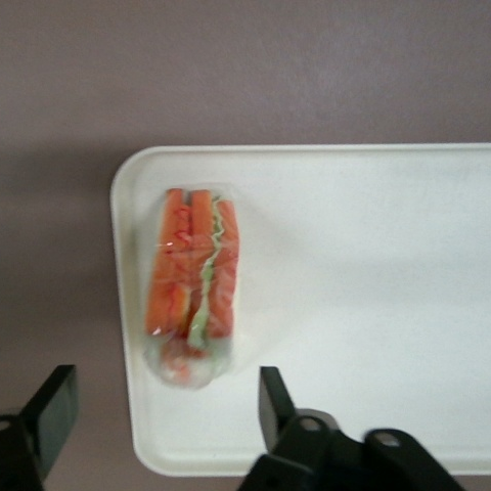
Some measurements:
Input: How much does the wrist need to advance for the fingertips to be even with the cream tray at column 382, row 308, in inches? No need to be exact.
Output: Approximately 5 in
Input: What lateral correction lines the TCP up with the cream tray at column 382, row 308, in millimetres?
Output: 146 mm right
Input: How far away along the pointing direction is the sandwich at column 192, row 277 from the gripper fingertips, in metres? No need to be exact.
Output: Approximately 0.05 m
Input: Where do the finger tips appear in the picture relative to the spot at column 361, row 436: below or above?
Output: Above
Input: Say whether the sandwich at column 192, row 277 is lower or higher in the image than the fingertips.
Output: Higher
